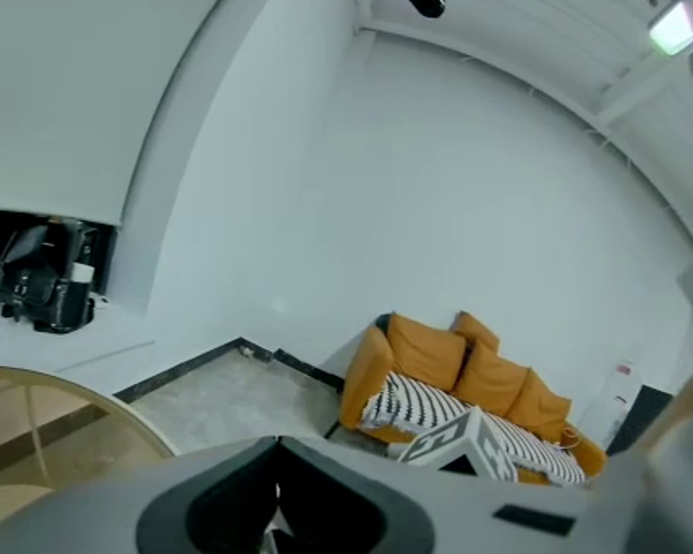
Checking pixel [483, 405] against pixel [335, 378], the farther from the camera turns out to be pixel [335, 378].
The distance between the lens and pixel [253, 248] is 1.28 m.
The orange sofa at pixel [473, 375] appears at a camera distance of 1.38 m.
